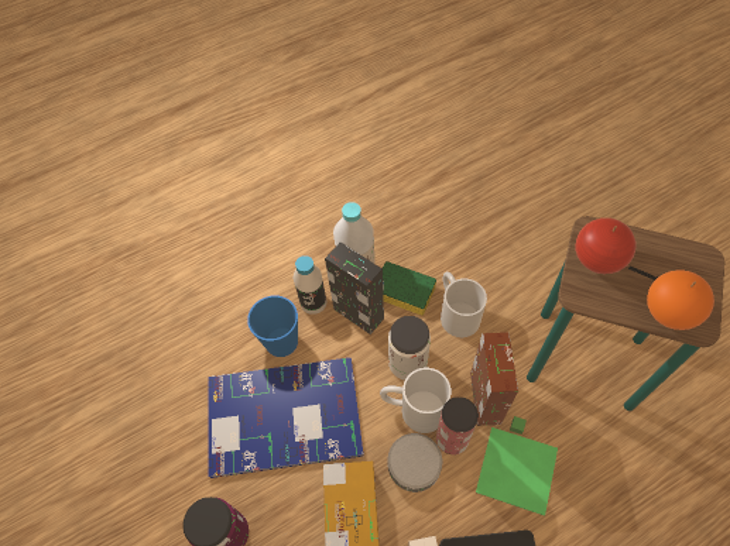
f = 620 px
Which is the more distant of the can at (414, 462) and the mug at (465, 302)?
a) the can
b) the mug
b
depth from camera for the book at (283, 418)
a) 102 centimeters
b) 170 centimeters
a
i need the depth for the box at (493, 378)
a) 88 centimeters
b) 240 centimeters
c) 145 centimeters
a
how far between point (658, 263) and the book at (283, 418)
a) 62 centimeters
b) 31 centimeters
a
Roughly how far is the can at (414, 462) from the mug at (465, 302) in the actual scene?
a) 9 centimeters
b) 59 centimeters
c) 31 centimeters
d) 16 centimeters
c
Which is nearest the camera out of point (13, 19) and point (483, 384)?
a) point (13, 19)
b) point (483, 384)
b
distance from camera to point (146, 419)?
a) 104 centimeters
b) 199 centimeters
a
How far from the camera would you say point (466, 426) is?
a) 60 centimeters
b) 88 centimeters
b
